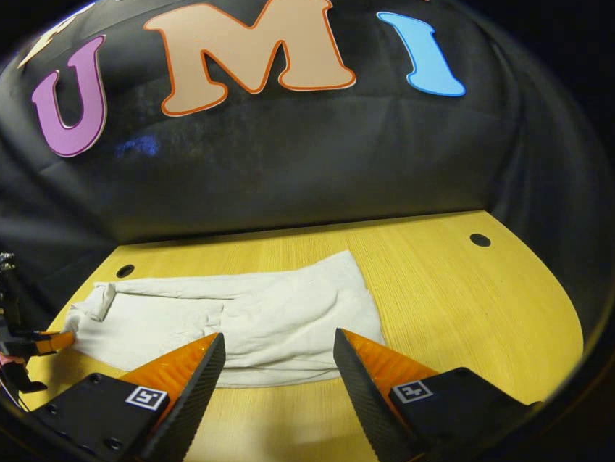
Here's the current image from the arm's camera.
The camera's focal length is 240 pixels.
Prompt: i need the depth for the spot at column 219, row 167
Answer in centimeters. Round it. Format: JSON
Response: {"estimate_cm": 43}

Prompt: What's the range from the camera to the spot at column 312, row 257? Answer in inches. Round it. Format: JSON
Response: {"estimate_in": 18}

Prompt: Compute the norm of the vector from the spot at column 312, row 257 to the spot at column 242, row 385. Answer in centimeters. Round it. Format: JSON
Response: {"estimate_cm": 30}

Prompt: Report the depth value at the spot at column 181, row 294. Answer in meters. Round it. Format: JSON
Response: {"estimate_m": 0.37}

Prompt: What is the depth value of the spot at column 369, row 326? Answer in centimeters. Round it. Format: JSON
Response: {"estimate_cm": 27}

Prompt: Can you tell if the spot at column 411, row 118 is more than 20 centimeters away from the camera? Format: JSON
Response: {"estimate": true}

